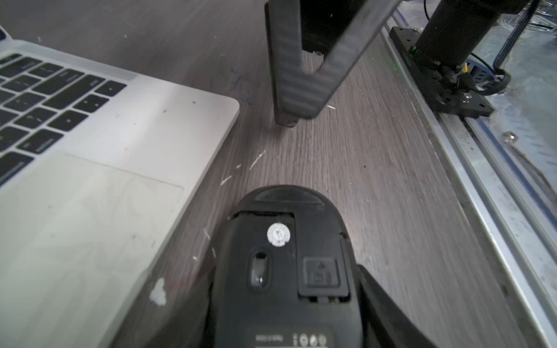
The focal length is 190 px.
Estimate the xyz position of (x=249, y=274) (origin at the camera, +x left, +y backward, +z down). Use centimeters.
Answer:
(1.3, -7.2, 3.7)

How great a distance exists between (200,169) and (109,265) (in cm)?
6.3

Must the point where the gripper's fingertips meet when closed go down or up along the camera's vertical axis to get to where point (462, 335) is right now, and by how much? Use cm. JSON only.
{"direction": "down", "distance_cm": 3.2}

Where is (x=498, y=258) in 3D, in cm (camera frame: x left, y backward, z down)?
(-14.3, -13.0, 5.7)

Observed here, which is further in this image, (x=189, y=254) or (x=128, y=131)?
(x=128, y=131)

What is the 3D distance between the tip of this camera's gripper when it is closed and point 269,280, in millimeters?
27

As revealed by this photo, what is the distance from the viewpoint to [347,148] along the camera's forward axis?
16.8 cm

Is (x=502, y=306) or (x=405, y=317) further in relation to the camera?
(x=502, y=306)

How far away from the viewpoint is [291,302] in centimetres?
6.7

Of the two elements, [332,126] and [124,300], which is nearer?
[124,300]

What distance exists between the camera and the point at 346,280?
73mm

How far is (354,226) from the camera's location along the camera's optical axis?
0.419ft

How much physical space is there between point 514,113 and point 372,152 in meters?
0.213

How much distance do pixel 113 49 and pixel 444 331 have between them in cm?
33.7

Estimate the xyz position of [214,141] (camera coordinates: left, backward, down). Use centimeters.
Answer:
(5.1, -14.5, -1.8)

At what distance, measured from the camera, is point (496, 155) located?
19.0 cm

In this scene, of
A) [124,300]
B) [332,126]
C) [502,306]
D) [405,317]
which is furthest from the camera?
[332,126]

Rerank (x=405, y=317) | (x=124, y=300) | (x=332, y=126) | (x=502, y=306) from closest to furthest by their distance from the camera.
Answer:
(x=405, y=317) → (x=124, y=300) → (x=502, y=306) → (x=332, y=126)

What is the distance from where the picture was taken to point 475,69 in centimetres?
27.6

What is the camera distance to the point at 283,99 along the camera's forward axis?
71 millimetres

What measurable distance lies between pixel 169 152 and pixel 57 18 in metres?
0.243

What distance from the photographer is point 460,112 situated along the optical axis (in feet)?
0.719

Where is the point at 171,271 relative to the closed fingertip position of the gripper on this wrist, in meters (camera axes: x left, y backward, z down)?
(0.057, -0.002, -0.001)

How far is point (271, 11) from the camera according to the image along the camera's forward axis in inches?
2.57

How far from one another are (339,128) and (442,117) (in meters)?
0.133

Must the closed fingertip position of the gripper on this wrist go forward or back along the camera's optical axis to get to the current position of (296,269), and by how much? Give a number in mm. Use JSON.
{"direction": "back", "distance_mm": 21}
